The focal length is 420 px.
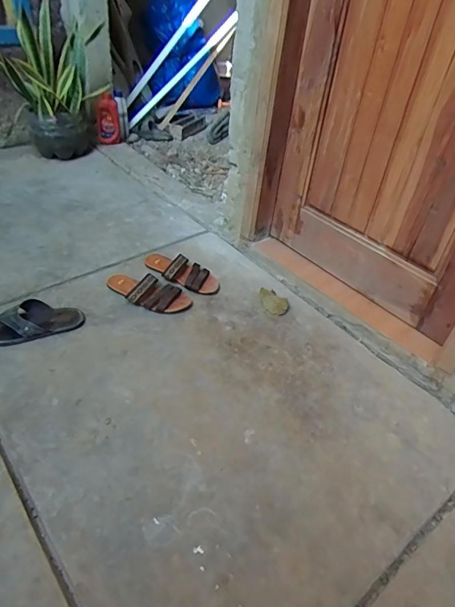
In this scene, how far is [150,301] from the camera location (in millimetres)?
1152

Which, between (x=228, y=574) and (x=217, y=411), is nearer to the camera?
(x=228, y=574)

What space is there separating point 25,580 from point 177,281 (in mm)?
780

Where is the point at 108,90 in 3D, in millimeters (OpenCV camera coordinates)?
(-541, -961, 1913)

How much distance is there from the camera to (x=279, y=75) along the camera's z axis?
1.072 metres

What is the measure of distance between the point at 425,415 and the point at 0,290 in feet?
3.608

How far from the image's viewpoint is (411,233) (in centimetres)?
103.2

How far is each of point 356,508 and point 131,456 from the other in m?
0.446

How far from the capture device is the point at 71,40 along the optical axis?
174.3 centimetres

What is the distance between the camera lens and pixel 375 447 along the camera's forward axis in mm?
906

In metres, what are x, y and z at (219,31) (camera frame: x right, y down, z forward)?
(-0.046, -1.517, 2.361)

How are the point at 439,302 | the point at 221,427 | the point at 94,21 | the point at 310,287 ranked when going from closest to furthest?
1. the point at 221,427
2. the point at 439,302
3. the point at 310,287
4. the point at 94,21

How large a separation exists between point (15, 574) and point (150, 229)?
1.042 metres

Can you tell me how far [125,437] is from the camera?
0.874 metres

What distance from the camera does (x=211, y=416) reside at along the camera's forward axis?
3.019 ft

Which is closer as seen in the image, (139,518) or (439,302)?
(139,518)

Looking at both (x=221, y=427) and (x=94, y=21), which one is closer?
(x=221, y=427)

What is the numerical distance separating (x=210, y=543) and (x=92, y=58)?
6.046 ft

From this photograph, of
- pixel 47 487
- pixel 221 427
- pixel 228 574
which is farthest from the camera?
pixel 221 427

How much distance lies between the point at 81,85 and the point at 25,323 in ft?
4.009

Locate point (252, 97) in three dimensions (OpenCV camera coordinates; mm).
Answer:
(70, -563, 1158)

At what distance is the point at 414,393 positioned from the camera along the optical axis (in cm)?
102.1

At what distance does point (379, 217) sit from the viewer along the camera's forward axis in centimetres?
108.6
